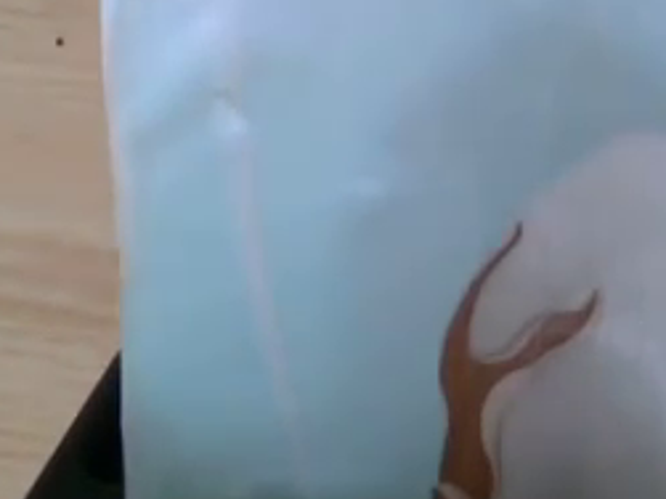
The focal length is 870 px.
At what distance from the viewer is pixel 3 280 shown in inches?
11.33

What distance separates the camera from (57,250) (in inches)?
11.39

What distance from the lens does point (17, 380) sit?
0.278m

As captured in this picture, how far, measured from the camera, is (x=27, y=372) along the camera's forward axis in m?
0.278

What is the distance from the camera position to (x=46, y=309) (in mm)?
284

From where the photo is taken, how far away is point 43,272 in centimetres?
28.8

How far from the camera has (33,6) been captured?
1.040 feet
